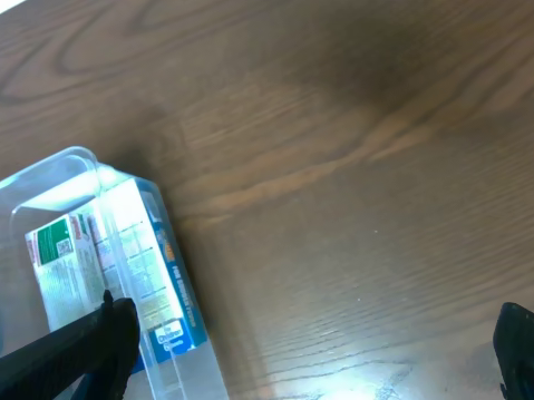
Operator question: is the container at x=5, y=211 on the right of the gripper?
no
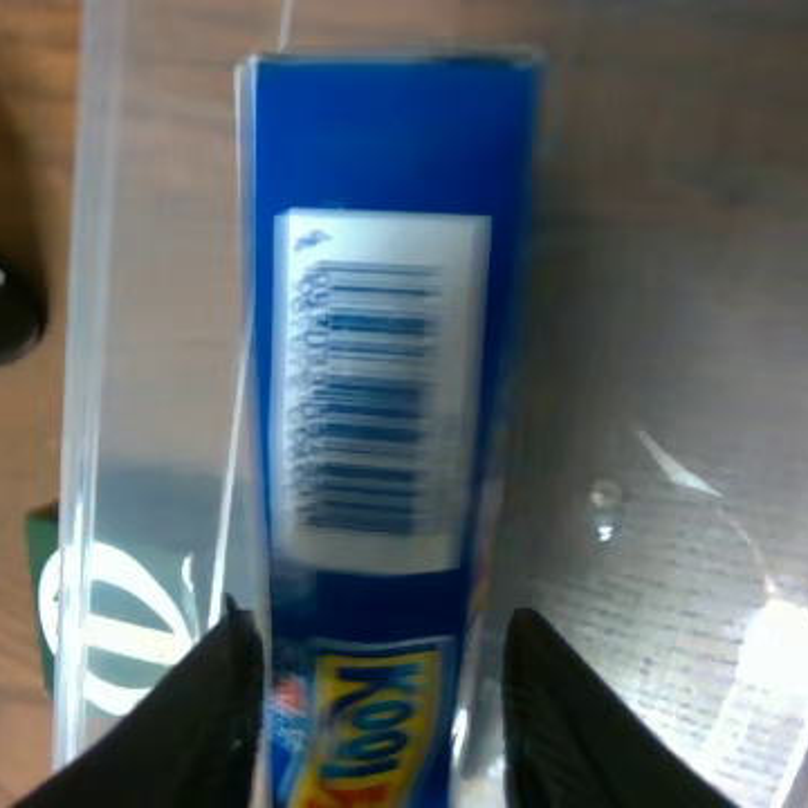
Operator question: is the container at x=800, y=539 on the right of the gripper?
yes
